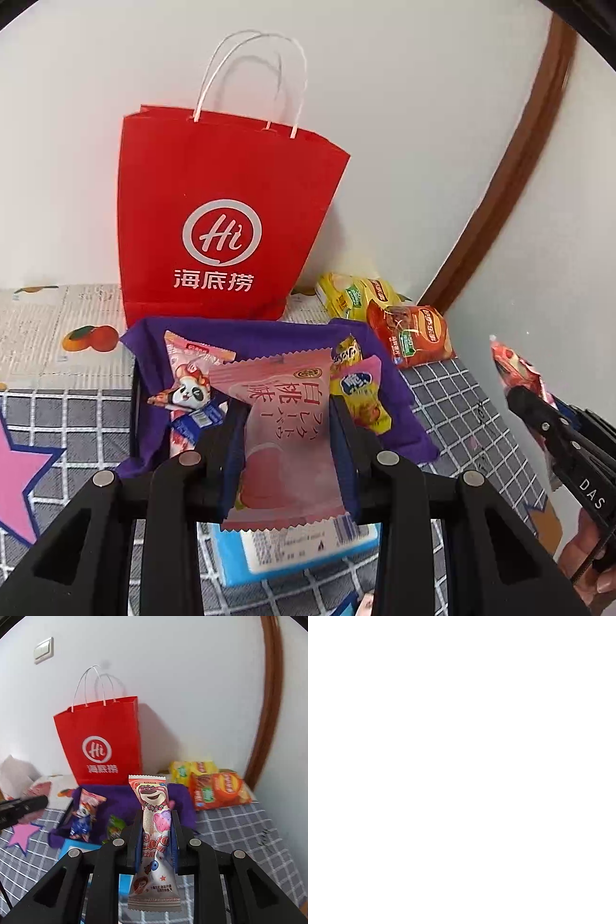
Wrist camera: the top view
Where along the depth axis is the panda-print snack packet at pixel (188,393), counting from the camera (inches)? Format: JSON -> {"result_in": 10.0}
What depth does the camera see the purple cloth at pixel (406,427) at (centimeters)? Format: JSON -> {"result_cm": 33.2}
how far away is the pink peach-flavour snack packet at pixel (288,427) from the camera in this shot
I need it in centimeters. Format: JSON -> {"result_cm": 9.9}
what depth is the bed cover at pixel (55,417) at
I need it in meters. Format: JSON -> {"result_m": 0.201}
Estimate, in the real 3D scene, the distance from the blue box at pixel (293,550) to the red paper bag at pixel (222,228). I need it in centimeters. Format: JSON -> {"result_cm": 30.1}
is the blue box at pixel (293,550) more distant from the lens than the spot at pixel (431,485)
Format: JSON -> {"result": true}
